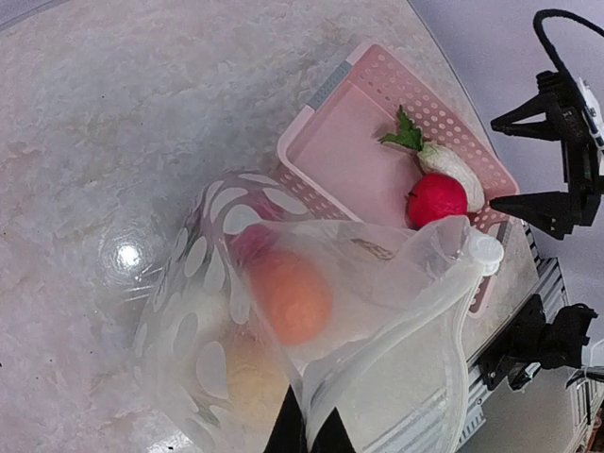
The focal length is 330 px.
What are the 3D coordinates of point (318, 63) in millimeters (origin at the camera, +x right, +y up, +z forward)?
(21, 220, 412)

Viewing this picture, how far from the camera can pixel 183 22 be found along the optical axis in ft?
1.17

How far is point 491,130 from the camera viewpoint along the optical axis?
0.56m

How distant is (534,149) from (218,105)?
0.54 m

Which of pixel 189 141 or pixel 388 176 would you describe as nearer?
pixel 189 141

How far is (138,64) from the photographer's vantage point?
12.96 inches

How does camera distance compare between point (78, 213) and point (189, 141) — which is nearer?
point (78, 213)

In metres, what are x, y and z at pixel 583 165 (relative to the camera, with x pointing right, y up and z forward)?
(0.220, 0.048, 0.193)

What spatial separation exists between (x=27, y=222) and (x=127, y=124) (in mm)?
153

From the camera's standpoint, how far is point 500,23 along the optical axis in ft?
1.45

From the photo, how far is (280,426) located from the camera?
6.8 cm

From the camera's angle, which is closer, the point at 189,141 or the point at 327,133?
the point at 189,141

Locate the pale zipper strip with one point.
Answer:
(395,330)

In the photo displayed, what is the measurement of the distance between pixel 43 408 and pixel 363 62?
0.55 metres

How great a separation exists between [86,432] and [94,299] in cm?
14.8

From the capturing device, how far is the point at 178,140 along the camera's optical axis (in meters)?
0.34

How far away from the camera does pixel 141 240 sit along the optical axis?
308mm

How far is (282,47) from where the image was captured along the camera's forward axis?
0.40 m
